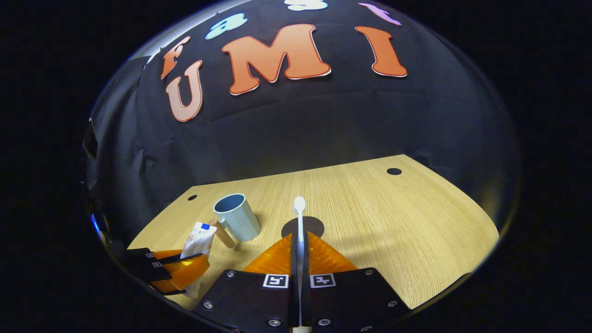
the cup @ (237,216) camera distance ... 227 millimetres
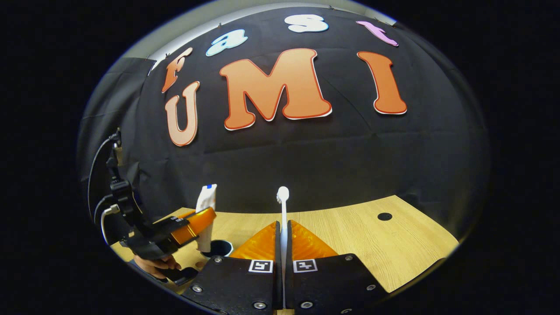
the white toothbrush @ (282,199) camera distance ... 162 millimetres
